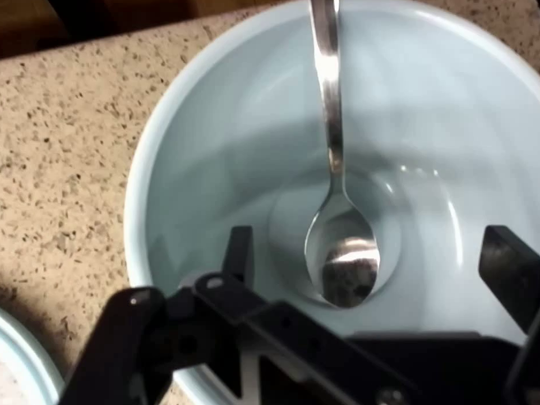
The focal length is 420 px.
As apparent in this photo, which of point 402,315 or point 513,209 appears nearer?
point 513,209

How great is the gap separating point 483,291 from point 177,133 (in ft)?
0.50

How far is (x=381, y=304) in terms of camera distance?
0.22 m

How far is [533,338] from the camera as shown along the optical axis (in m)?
0.08

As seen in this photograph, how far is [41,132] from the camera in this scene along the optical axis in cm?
23.6

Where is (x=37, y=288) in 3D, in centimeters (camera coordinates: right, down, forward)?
(-11.8, 4.4, 22.2)

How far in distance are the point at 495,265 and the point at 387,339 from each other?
75mm

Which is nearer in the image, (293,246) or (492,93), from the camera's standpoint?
(492,93)

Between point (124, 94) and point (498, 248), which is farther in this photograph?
point (124, 94)

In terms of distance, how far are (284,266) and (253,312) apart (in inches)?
5.22

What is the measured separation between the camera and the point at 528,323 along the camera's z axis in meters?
0.13

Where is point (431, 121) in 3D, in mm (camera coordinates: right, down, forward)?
(80, -40, 206)

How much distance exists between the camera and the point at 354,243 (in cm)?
20.5

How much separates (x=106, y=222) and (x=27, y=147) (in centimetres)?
5.9

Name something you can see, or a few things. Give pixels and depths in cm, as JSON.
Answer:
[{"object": "pale blue bowl", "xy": [438, 80], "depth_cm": 19.1}, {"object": "metal spoon", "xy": [340, 253], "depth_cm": 20.5}]

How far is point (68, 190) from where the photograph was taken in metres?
0.23

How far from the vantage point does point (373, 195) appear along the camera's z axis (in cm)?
23.6

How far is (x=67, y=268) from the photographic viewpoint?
225 mm
